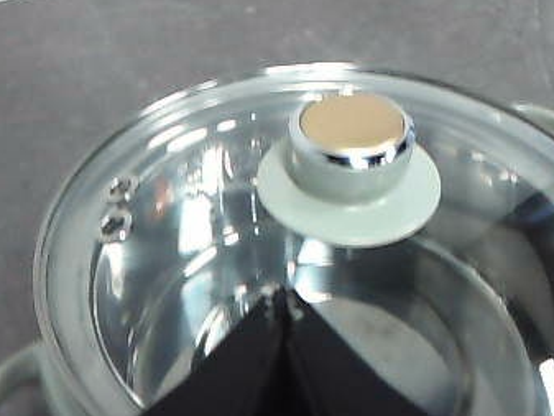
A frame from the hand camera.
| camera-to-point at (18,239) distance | 0.50 meters |
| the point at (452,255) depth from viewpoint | 0.39 meters |
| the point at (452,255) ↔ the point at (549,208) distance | 0.06 meters |
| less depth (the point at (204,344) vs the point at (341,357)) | the point at (341,357) |
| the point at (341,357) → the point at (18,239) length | 0.44 meters |
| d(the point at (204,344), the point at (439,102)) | 0.17 meters |
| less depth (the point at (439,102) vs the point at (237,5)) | the point at (439,102) |
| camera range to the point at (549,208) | 0.34 meters |
